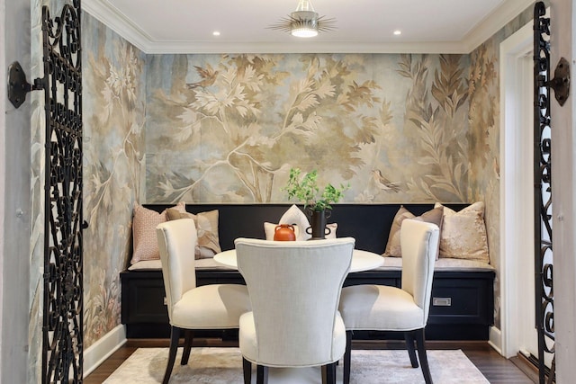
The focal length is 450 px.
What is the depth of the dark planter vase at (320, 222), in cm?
298.2
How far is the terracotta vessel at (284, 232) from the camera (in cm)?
278.1
